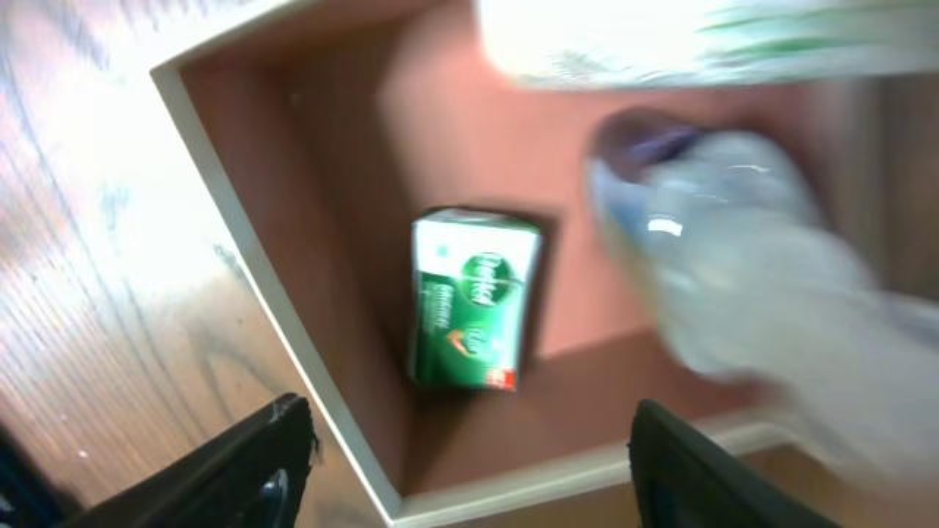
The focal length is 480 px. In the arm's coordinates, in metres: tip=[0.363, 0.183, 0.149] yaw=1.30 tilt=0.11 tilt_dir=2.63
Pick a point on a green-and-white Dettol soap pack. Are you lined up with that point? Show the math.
Green-and-white Dettol soap pack: at (477, 247)
Going straight down, the gripper lands at: (459, 247)
Offset right in the picture: about 0.008 m
Offset up in the picture: about 0.000 m
Picture right, in the arm's axes = (cos(yaw), sin(yaw)) = (cos(1.30), sin(1.30)) = (0.267, 0.964)
Picture up, in the arm's axes = (-sin(yaw), cos(yaw)) = (-0.964, 0.267)
Move = offset right * picture right + offset up * picture up = 0.008 * (0.267, 0.964) + 0.000 * (-0.964, 0.267) = (0.002, 0.008) m
New position = tip + move = (0.363, 0.183) + (0.002, 0.008) = (0.365, 0.191) m
Distance to move = sqrt(0.002^2 + 0.008^2) = 0.008 m
Lined up (within 0.02 m)? 0.008 < 0.02, so yes
